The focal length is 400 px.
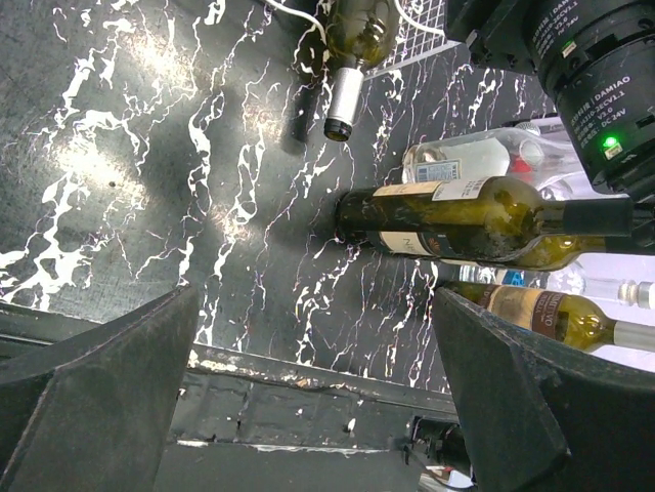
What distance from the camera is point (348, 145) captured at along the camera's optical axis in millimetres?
477

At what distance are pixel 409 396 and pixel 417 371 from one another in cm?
3.7

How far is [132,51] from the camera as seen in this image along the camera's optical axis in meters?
0.321

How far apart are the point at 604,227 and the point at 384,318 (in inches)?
11.77

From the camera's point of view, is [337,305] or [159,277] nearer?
[159,277]

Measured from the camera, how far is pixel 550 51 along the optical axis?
0.202m

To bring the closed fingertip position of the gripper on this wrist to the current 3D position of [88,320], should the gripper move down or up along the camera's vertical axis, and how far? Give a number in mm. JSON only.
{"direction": "down", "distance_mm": 38}

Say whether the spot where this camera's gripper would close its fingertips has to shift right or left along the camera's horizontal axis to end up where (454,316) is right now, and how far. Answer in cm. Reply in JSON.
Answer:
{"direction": "right", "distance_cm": 4.5}

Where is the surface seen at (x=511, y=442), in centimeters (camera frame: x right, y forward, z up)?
(4.4, 9.1, -4.4)

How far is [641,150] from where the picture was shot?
0.166 m

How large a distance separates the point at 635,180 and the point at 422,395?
1.599 feet

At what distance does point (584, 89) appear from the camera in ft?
0.607

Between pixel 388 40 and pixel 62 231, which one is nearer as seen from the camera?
pixel 62 231

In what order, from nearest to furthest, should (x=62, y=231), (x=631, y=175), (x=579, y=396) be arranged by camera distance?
(x=579, y=396)
(x=631, y=175)
(x=62, y=231)

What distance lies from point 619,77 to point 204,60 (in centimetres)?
31.5

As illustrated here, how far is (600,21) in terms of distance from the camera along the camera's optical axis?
0.182 metres

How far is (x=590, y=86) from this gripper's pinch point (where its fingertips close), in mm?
161

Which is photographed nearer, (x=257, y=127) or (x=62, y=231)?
(x=62, y=231)

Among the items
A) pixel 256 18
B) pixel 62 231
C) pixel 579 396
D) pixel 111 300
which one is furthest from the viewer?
pixel 256 18

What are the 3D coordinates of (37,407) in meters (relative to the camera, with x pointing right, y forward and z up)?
(-0.046, 0.065, -0.026)

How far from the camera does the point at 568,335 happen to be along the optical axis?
18.19 inches

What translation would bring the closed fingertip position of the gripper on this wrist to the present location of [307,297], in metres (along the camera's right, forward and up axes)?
(-0.012, 0.301, -0.036)

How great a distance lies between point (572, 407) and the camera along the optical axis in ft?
0.227

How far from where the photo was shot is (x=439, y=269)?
1.995ft

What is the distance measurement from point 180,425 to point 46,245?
0.195 meters

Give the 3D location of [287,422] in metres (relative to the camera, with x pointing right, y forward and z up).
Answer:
(-0.037, 0.444, -0.192)

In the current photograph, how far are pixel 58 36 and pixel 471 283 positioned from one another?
0.548 meters
